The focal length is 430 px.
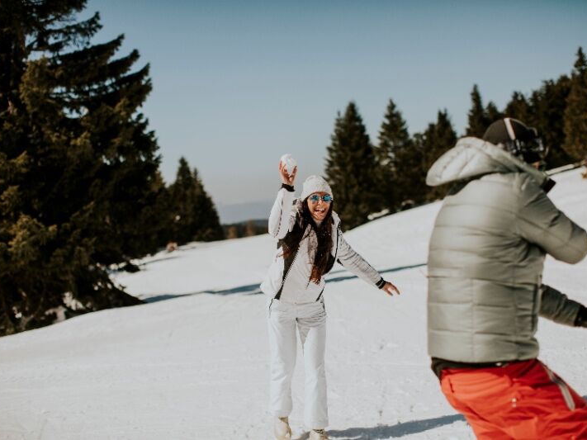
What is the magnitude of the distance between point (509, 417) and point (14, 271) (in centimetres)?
1257

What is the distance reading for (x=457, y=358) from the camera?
205cm

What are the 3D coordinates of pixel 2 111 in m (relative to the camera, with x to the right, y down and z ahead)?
(-8.39, -3.15, 12.53)

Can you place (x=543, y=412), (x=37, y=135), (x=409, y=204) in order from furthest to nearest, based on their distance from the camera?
1. (x=409, y=204)
2. (x=37, y=135)
3. (x=543, y=412)

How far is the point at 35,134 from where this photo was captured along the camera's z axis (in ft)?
40.9

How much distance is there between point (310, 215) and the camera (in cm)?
383

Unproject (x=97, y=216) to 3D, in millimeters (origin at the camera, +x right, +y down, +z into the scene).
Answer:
(-5649, -96, 12412)

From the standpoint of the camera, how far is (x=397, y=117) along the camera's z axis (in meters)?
56.7

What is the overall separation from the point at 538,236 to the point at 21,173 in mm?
12603

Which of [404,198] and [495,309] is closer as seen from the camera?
[495,309]

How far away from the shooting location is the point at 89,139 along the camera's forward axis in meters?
12.4

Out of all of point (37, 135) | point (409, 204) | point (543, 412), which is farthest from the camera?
point (409, 204)

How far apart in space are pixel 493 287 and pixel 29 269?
12.4 m

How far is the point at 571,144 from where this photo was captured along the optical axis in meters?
32.4

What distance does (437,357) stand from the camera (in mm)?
2184

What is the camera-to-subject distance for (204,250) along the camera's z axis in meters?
38.4

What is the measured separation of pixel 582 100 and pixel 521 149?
36.7 meters

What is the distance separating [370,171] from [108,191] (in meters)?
35.1

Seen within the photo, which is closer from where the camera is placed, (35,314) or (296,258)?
(296,258)

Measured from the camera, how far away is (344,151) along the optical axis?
150 feet

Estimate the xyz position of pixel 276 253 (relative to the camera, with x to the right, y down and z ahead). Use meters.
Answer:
(-0.15, 0.30, 3.80)

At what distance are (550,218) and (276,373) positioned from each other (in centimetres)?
271

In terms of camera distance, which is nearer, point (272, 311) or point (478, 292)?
point (478, 292)
